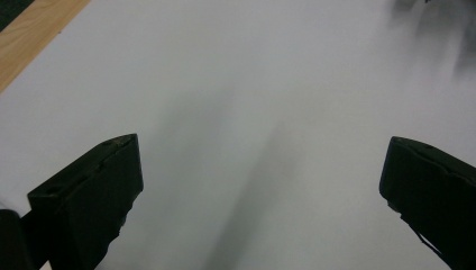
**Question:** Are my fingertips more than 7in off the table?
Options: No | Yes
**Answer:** No

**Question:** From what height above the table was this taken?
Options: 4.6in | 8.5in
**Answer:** 8.5in

